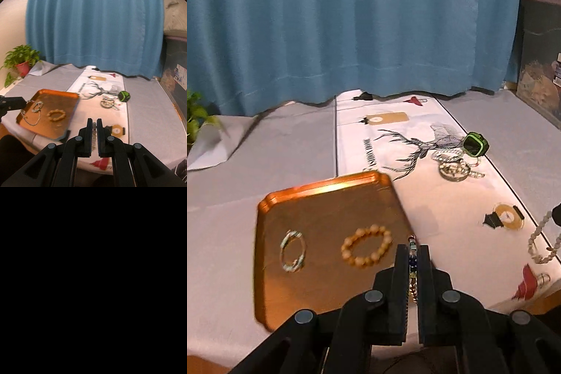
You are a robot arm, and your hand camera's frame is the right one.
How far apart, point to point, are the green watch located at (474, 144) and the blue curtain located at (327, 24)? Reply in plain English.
Measured in 3D, the distance from the green watch located at (474, 144) to the blue curtain located at (327, 24) is 52.8 centimetres.
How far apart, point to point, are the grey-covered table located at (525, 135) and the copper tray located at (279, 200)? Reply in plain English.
Measured in 3D, the distance from the grey-covered table located at (525, 135) to the copper tray located at (279, 200) is 63.5 centimetres.
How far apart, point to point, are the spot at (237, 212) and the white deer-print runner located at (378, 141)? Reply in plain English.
Measured in 3D, the distance from the spot at (237, 212) to the white deer-print runner located at (378, 141) is 35.1 centimetres.
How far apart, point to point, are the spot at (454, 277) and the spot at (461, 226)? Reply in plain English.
Measured in 3D, the distance from the spot at (454, 277) to the spot at (461, 226) is 9.0 centimetres.
